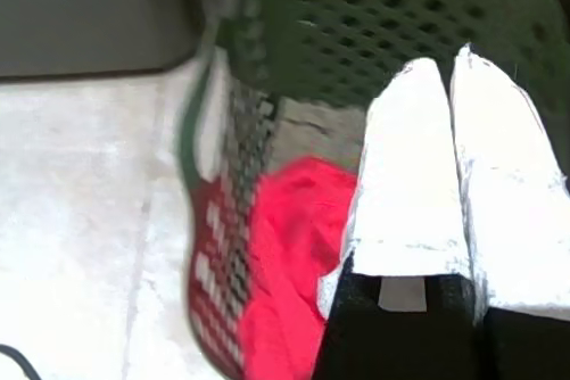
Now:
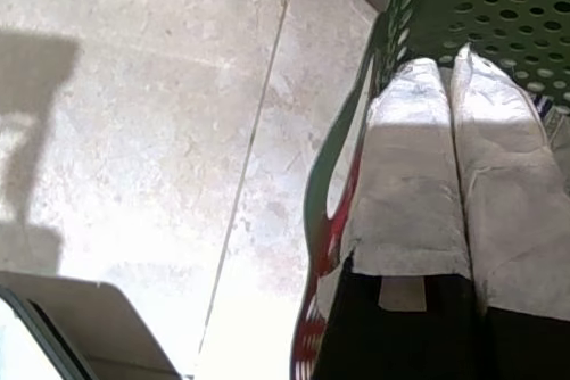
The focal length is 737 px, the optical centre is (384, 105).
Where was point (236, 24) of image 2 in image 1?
[118, 114]
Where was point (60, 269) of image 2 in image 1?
out of view
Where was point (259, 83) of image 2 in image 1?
[147, 159]
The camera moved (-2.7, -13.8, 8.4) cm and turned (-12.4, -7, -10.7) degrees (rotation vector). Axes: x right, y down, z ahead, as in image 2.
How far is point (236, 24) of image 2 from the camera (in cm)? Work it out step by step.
Match in image 1: (118, 114)
Lens distortion: small
Without the rotation = (118, 114) rotated by (12.4, 7, 10.7) degrees = (228, -86)
Disparity in y = -86 - 24 = -110 px
Pixels from centre = -86 - 105 = -191 px
Depth = (focal length * move down - pixels from centre * move ahead) / disparity = (737 * (-13.8) - (-191) * 8.4) / (-110) = (-10170.6 - (-1604.4)) / (-110) = -8566.2 / (-110) = 77.9 cm
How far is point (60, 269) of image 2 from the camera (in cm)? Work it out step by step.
Match in image 1: out of view, so can't triangulate
Depth ≈ 67.9 cm
